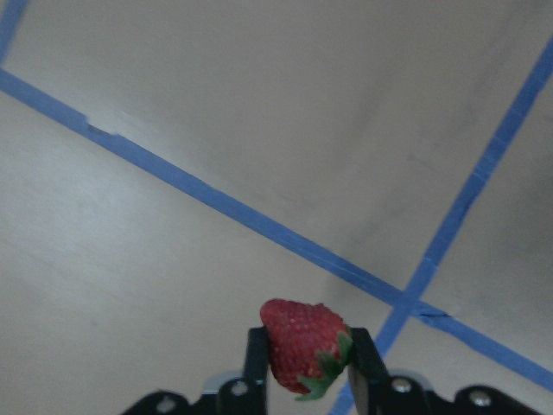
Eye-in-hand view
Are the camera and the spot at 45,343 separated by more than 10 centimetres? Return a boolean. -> True
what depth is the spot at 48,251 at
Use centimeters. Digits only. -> 21.3
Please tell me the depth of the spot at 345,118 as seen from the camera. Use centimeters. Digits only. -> 20.5
